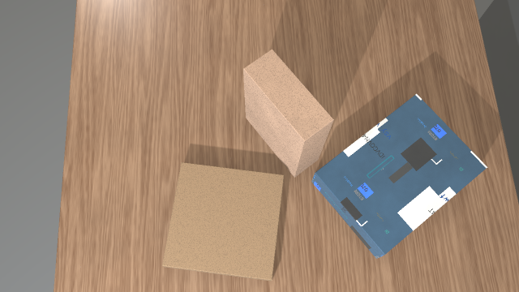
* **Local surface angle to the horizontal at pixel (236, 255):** 0°
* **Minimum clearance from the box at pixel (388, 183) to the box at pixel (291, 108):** 2 cm
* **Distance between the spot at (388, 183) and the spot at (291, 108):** 22 cm
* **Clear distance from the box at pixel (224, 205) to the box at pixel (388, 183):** 5 cm
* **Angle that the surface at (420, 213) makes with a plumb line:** 90°
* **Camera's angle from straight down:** 19°
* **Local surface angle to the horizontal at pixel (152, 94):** 0°
